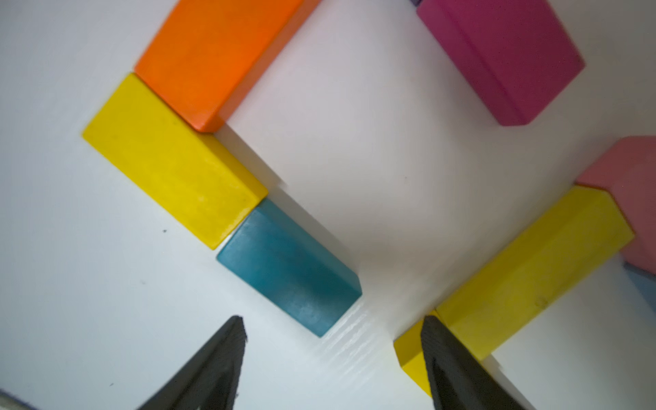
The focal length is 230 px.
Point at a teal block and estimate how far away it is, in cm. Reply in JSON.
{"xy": [272, 254], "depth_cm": 9.6}
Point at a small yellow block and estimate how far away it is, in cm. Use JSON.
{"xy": [176, 161], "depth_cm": 8.5}
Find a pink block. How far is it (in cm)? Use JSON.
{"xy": [509, 46], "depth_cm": 8.3}
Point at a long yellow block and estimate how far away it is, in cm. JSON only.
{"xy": [582, 231], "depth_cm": 10.2}
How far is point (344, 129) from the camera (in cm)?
9.8
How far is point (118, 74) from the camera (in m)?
0.09
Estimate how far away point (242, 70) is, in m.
0.08
